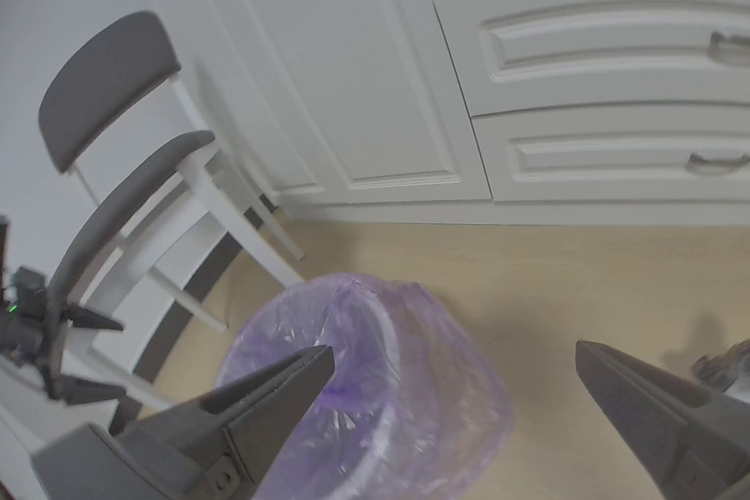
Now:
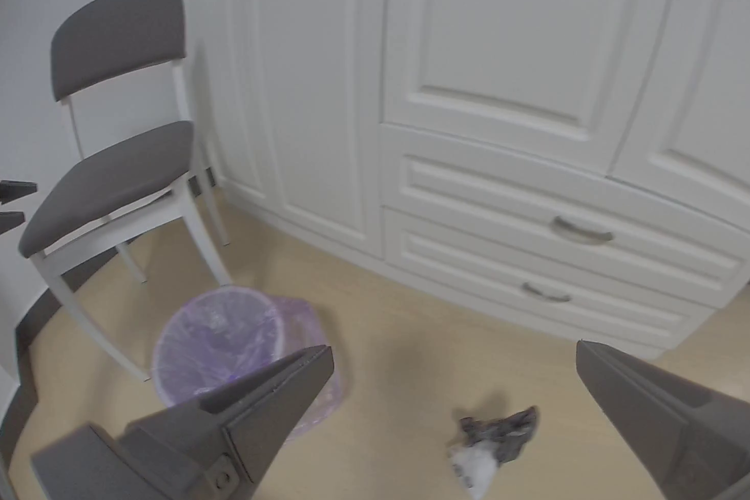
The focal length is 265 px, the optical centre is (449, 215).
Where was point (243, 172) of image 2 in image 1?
[292, 172]
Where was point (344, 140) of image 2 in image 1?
[393, 51]
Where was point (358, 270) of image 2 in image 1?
[461, 229]
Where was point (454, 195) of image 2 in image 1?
[570, 53]
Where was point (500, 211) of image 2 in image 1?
[640, 51]
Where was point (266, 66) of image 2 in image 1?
[270, 26]
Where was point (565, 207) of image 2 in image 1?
[717, 17]
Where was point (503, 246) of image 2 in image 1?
[655, 106]
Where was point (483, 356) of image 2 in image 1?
[663, 277]
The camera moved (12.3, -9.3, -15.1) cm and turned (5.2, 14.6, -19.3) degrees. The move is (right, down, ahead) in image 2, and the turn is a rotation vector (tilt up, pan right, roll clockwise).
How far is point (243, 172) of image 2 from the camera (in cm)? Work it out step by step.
Same point in image 1: (292, 172)
Lens distortion: too large to triangulate
Estimated depth ≈ 71.9 cm
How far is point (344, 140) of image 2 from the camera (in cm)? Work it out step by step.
Same point in image 1: (393, 51)
Lens distortion: too large to triangulate
Estimated depth ≈ 51.3 cm
